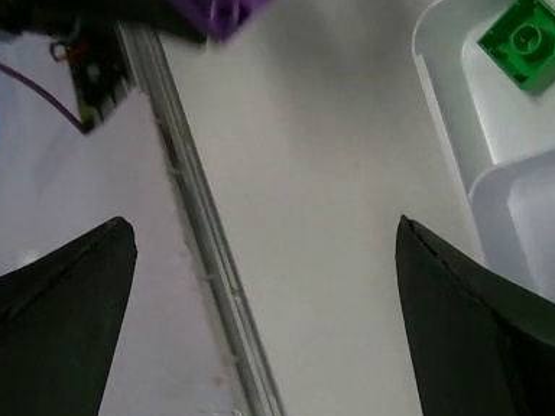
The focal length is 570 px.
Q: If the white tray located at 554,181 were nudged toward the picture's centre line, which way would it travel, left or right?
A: Left
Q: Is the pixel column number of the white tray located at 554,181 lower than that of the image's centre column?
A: No
